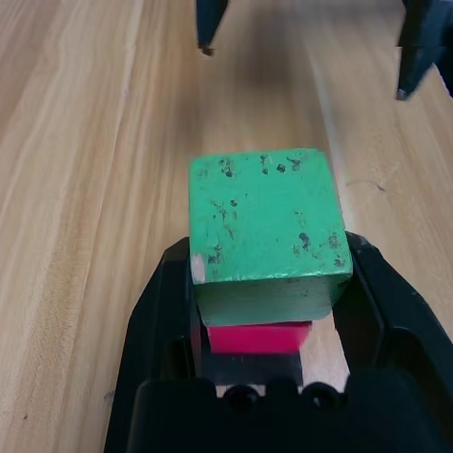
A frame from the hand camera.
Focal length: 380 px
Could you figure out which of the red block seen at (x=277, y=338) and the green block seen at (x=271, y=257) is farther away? The red block, I'd say.
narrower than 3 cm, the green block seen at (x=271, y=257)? nope
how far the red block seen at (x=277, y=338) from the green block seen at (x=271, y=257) Around 7.0 cm.
